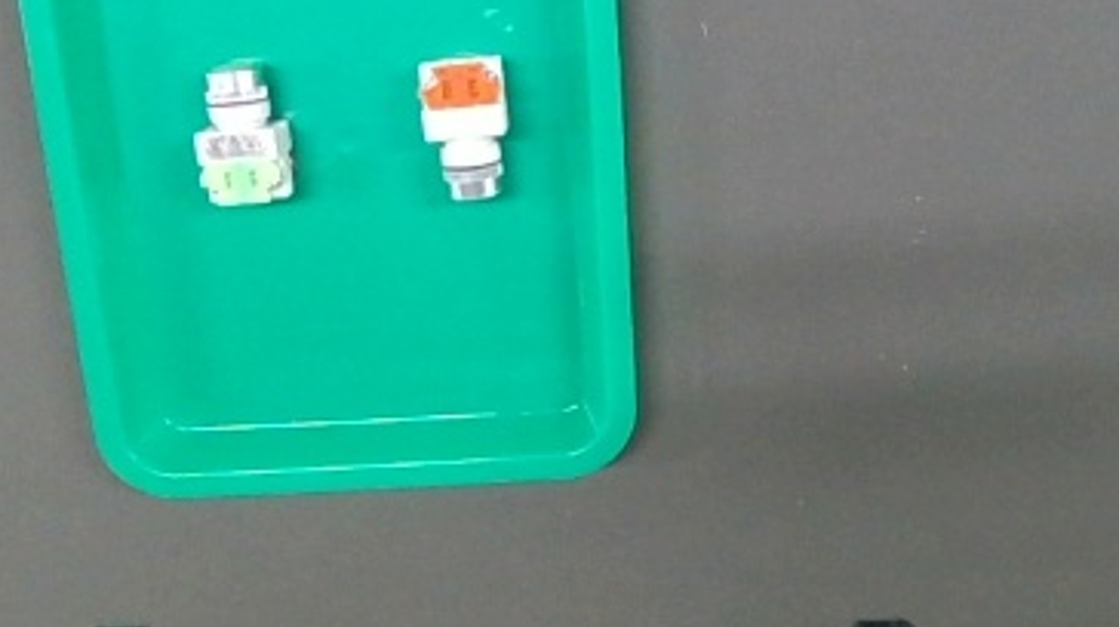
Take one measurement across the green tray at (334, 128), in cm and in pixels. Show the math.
Real span ≈ 26.3 cm
Edge pixels: (43, 145), (620, 113)
Span in the image = sqrt((620 - 43)^2 + (145 - 113)^2) = 578 px
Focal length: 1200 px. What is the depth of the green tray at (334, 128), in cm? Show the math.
Depth = focal length * real span / span in the image = 1200 * 26.3 / 578 = 54.6 cm
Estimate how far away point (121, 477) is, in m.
0.580
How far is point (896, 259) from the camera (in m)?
0.583
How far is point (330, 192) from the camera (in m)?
0.574
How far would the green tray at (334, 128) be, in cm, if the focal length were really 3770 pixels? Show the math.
Depth = focal length * real span / span in the image = 3770 * 26.3 / 578 = 171.5 cm
